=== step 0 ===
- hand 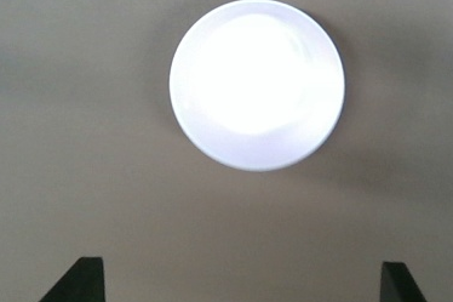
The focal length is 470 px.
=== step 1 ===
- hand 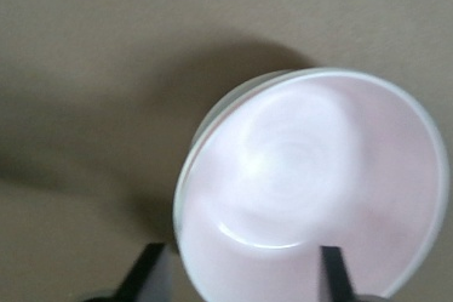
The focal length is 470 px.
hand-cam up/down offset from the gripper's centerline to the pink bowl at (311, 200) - 1 centimetre up
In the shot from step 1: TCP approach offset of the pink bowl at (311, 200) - 7 centimetres
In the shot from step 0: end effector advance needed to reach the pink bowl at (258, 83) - 19 centimetres
